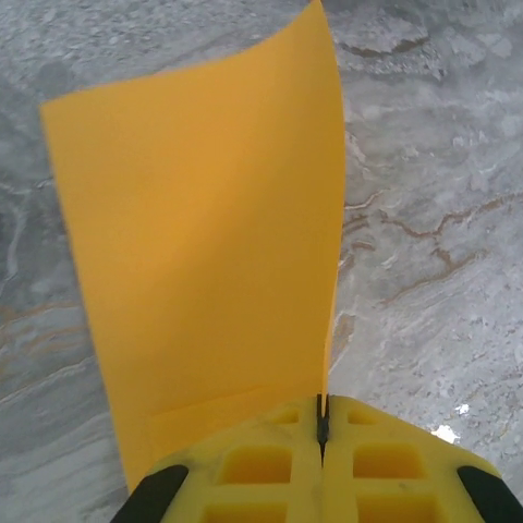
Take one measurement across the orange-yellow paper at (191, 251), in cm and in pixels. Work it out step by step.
Actual span ≈ 8.5 cm
Opposite edges: (79, 278), (341, 216)
Span in pixels = √((341 − 79)² + (278 − 216)²) = 269 px
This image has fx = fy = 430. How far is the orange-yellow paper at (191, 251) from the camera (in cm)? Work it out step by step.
Distance = focal length × actual span ÷ span in pixels = 430 × 8.5 ÷ 269 = 13.6 cm
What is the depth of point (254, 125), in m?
0.142
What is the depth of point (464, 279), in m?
0.155
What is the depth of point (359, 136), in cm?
15.7
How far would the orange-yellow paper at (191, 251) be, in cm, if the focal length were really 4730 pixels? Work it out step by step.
Distance = focal length × actual span ÷ span in pixels = 4730 × 8.5 ÷ 269 = 149.5 cm
